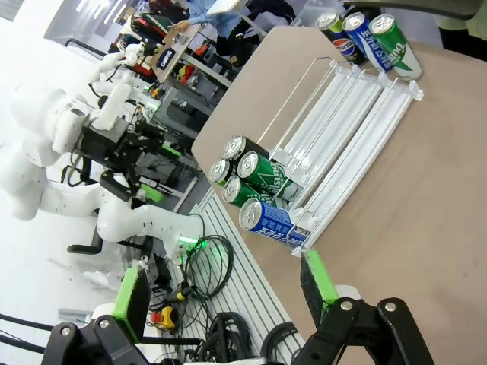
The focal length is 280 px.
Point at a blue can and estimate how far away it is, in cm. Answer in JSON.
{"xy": [261, 218], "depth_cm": 41.8}
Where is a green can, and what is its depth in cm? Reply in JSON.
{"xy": [264, 174], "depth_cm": 48.2}
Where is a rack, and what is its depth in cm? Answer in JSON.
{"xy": [340, 129], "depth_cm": 52.7}
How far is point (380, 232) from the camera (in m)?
0.403
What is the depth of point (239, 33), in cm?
242.4
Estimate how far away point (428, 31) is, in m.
1.287
